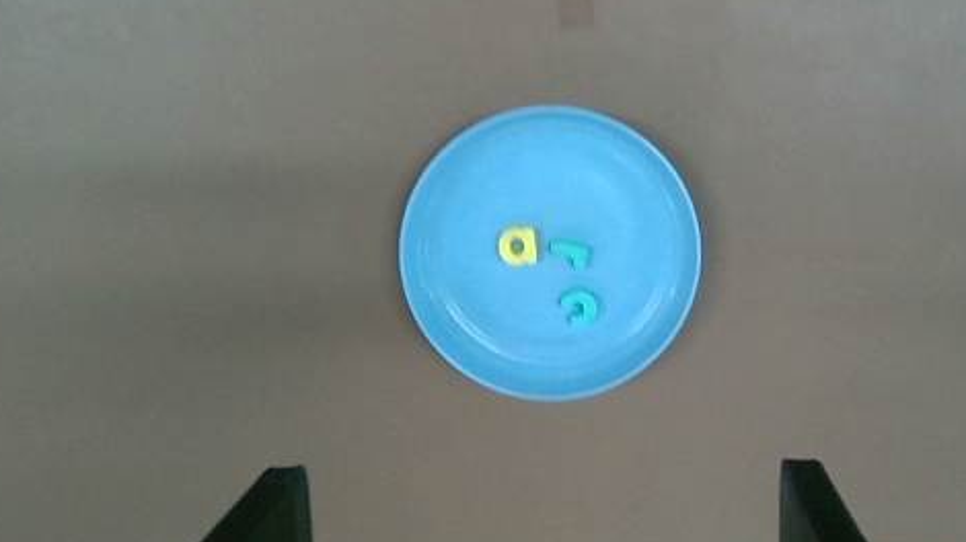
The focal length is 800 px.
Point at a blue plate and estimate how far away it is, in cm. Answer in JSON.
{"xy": [549, 253], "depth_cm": 54.5}
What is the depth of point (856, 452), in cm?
58.2
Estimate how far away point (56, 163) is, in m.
0.53
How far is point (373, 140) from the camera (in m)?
0.53
